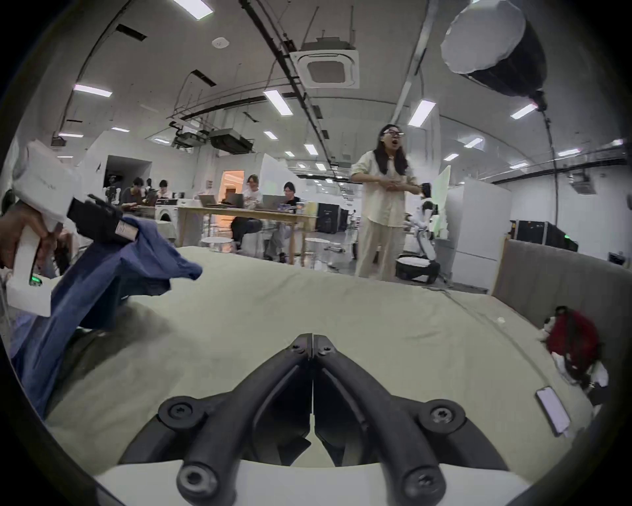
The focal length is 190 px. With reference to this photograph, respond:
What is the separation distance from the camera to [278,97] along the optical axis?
3114 millimetres

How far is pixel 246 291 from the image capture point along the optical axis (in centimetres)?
59.8

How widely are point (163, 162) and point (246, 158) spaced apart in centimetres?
318.5

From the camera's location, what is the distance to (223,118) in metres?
5.47

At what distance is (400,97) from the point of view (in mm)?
3274

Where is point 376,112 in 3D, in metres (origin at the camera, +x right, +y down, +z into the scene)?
(2.006, -4.671, 4.863)

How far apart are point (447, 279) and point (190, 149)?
29.412 feet

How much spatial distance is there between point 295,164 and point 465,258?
751.1 cm

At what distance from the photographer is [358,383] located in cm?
6.3

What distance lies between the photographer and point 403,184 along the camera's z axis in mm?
1232

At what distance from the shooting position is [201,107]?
4265 millimetres

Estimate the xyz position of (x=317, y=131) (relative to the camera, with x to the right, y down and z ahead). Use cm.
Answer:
(4.3, -405.8, 544.3)

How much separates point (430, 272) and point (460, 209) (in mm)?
1164

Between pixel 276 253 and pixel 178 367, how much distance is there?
2296mm

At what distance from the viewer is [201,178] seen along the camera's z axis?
19.689 feet

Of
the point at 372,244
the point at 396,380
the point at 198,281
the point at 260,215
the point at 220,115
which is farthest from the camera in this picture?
the point at 220,115

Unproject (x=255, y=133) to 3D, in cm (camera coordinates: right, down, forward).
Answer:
(-243.1, -482.0, 632.5)

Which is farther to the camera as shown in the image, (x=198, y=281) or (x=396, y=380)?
(x=198, y=281)

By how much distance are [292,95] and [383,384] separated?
509.4 cm

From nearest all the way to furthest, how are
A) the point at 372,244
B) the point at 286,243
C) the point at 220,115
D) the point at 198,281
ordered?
the point at 198,281
the point at 372,244
the point at 286,243
the point at 220,115

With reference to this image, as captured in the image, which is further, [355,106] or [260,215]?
[355,106]

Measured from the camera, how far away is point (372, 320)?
20.18 inches

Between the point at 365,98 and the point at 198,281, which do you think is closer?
the point at 198,281
